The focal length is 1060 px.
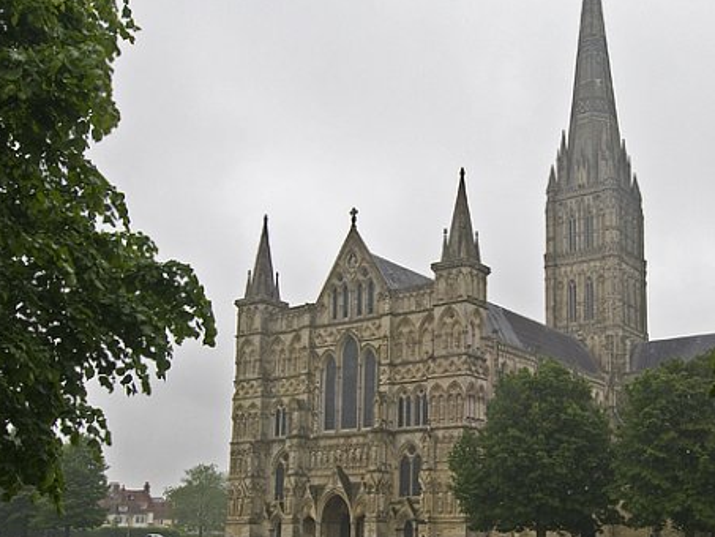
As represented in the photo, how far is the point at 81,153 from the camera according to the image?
11054 millimetres

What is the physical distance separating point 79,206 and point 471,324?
6447cm

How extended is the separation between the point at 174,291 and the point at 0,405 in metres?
2.37

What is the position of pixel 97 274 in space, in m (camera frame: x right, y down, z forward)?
(-2.68, 0.06, 11.29)

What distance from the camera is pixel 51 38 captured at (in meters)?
10.6

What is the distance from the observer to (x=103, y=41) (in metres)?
11.5

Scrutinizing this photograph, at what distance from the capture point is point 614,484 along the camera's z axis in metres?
58.6

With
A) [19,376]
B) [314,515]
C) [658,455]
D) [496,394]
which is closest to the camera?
[19,376]

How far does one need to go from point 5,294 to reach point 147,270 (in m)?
2.97

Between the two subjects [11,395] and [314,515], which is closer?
[11,395]

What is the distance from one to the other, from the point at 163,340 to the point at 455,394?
2510 inches

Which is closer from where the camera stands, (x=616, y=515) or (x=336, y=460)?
(x=616, y=515)

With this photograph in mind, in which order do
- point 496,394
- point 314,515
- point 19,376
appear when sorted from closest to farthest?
point 19,376
point 496,394
point 314,515

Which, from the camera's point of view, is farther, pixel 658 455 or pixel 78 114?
pixel 658 455

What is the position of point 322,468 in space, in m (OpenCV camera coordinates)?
(-2.57, 15.04, 79.87)

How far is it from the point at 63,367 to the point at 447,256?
2622 inches

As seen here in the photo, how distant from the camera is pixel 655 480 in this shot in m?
55.2

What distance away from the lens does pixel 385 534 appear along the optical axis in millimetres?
74503

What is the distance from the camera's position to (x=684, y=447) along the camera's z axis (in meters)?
56.6

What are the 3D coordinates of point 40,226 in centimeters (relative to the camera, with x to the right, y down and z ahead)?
(-314, -41, 1096)

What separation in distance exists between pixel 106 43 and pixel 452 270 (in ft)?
216

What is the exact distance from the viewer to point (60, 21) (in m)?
11.5

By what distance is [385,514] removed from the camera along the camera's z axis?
7524cm
